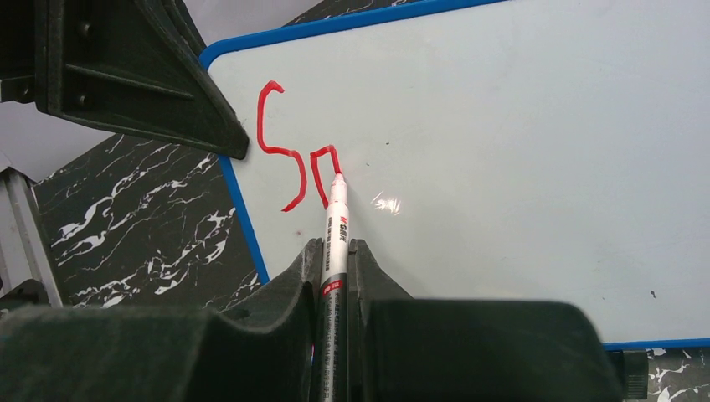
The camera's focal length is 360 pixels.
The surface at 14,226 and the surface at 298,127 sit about 45.7 cm from each other.
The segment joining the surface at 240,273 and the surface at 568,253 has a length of 26.3 cm.
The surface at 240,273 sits 33.3 cm from the camera.
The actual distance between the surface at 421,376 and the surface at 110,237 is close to 45.1 cm.
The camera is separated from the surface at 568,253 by 20.4 cm.
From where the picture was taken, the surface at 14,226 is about 43.2 cm away.
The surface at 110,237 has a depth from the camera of 39.0 cm.
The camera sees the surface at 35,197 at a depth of 45.7 cm.
